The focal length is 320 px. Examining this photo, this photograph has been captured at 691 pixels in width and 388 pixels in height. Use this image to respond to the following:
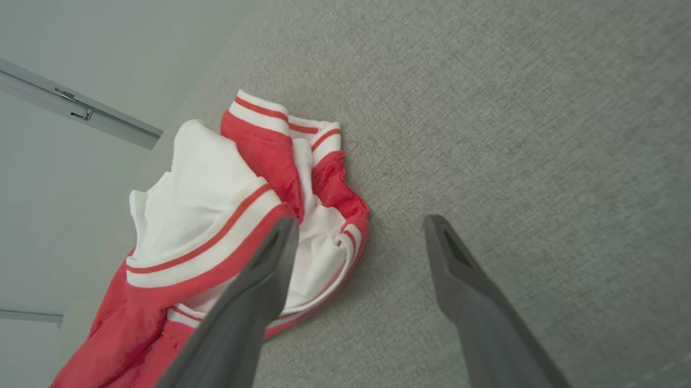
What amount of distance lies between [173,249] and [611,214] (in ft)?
0.642

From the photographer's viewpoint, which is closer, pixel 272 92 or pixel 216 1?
pixel 272 92

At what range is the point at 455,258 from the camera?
0.282 ft

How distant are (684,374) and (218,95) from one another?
33.6 centimetres

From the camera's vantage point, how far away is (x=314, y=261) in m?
0.128

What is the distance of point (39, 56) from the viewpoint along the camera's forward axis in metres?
0.593

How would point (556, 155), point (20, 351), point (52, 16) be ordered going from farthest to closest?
point (20, 351)
point (52, 16)
point (556, 155)

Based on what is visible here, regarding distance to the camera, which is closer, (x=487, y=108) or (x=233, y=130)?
(x=487, y=108)

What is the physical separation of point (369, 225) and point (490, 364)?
0.091m

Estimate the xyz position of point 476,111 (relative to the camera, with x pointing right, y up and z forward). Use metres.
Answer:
(0.053, 0.034, 0.130)

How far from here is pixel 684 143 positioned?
0.091 m

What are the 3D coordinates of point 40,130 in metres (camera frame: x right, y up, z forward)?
(-0.673, 0.140, 0.696)

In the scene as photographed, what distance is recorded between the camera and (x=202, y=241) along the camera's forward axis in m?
0.161

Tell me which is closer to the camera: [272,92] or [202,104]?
[272,92]

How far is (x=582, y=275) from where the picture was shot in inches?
4.05

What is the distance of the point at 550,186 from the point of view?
0.110 metres

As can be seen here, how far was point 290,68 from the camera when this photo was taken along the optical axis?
22.0 cm

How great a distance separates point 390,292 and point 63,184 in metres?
0.995

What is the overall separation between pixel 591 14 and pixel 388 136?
8.7cm

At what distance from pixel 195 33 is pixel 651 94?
73.9cm

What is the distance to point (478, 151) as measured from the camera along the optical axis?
12.6 cm

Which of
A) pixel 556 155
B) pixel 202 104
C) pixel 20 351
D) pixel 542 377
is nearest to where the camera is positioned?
pixel 542 377

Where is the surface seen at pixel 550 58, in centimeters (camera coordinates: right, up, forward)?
(7.5, 5.0, 11.6)
